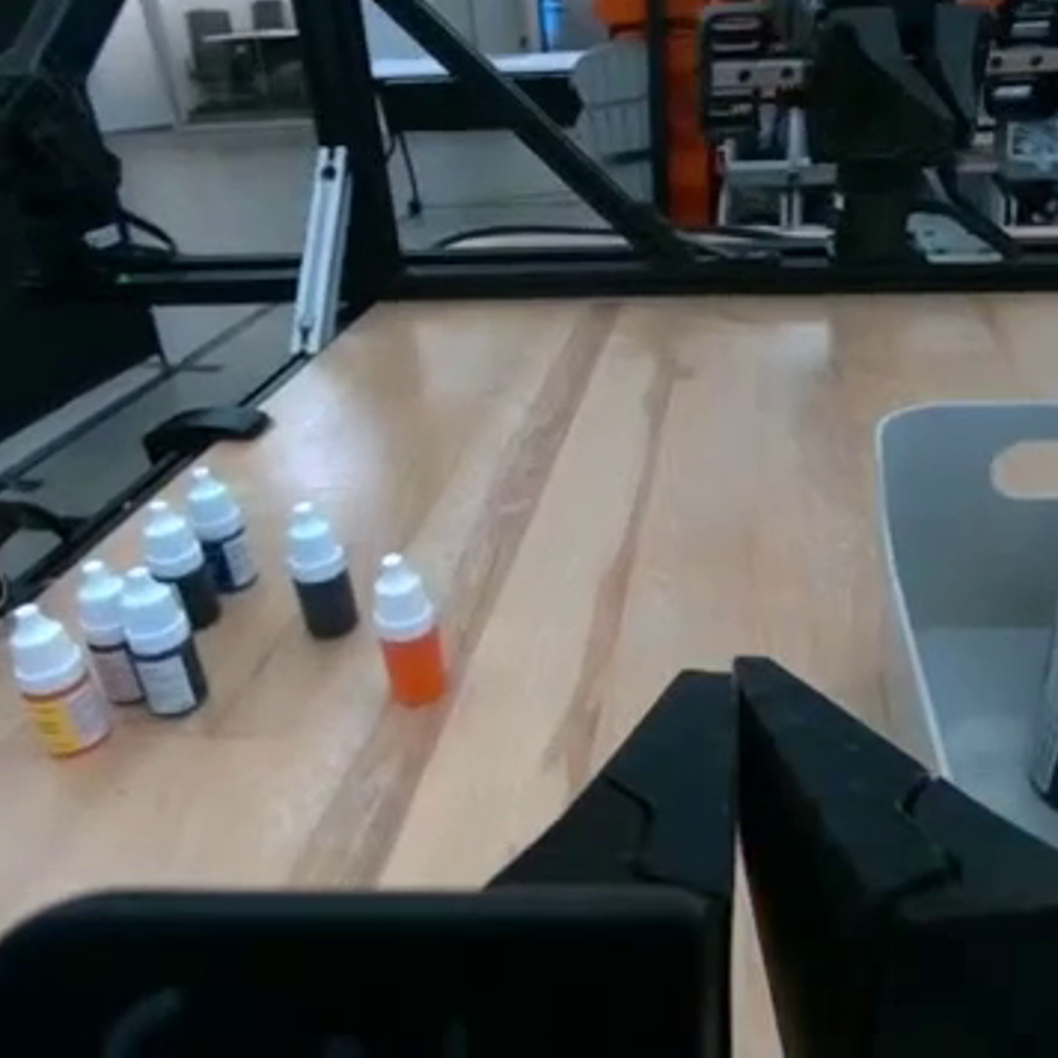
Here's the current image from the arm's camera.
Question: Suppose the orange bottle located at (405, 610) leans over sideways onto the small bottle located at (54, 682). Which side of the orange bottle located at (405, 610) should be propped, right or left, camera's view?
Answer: Left.

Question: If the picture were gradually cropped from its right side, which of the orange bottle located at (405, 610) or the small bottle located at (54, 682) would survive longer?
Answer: The small bottle.

